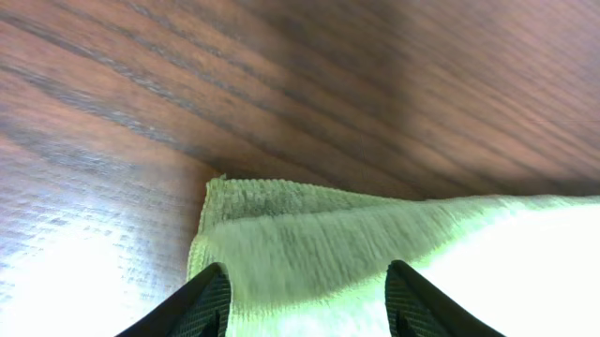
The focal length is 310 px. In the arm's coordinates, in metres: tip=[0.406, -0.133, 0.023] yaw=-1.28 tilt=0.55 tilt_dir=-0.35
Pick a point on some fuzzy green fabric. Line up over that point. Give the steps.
Fuzzy green fabric: at (305, 241)
Spot straight below the gripper: (274, 250)
Error right in the image: about 0.012 m
Error up in the image: about 0.003 m
Image right, in the arm's axes = (cos(yaw), sin(yaw)) = (cos(-1.28), sin(-1.28)) = (0.287, -0.958)
Image up, in the arm's axes = (-sin(yaw), cos(yaw)) = (0.958, 0.287)
Move = error right * image right + error up * image up = 0.012 * (0.287, -0.958) + 0.003 * (0.958, 0.287) = (0.006, -0.011) m
New position = tip + move = (0.406, -0.133) + (0.006, -0.011) = (0.412, -0.144) m
Length of the move = sqrt(0.006^2 + (-0.011)^2) = 0.013 m
Already lined up (within 0.02 m)? 0.013 < 0.02, so yes
